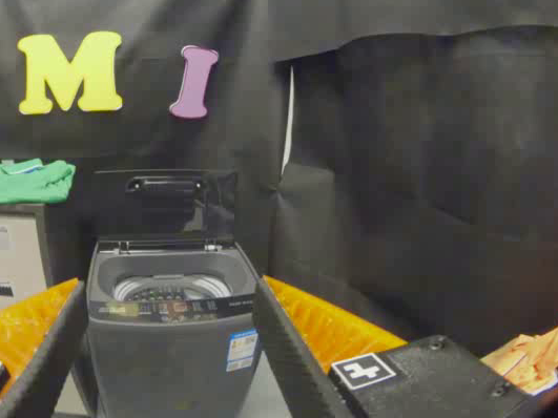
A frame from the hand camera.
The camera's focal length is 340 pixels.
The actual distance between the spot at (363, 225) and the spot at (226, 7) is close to 40.3 inches.
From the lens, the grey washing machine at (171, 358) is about 27.9 inches away.
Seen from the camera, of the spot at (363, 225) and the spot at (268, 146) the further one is the spot at (268, 146).
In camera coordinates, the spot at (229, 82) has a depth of 48.4 inches.
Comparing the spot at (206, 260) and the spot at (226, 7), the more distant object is the spot at (226, 7).
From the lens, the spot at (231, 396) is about 35.3 inches away.
